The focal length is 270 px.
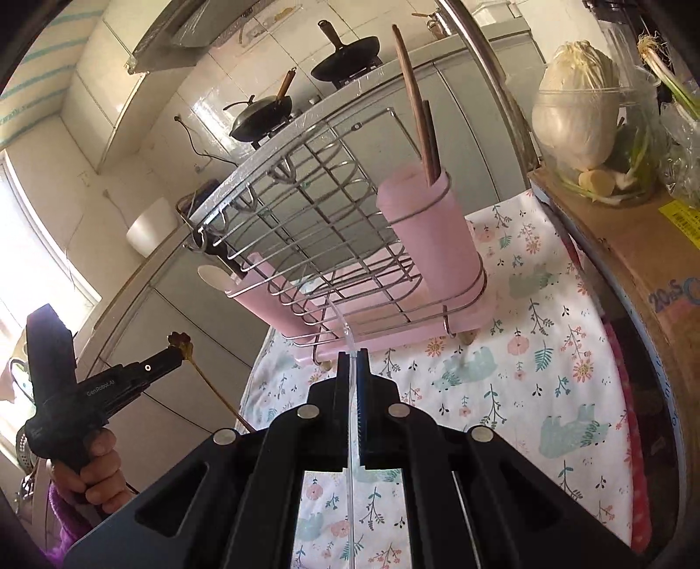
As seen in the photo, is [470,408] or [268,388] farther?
[268,388]

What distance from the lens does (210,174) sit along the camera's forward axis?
1.44 meters

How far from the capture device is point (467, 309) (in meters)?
0.24

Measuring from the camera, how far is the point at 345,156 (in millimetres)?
810

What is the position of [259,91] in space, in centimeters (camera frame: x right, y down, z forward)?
(-49.5, -105.2, 108.9)

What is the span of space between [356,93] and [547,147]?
0.64 m

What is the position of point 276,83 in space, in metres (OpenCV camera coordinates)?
(-0.392, -1.069, 1.058)

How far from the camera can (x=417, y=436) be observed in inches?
2.63

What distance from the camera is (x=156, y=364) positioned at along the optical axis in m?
0.18

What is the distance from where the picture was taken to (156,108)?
1.03m

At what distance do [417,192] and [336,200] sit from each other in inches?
31.36

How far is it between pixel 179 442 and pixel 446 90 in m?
1.45

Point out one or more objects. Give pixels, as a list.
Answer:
- rack [332, 245]

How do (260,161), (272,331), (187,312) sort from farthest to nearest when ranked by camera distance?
(187,312)
(260,161)
(272,331)

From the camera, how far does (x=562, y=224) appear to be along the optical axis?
270 millimetres

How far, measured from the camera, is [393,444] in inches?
2.75

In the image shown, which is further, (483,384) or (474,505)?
(483,384)

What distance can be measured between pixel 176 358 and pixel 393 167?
0.82 metres
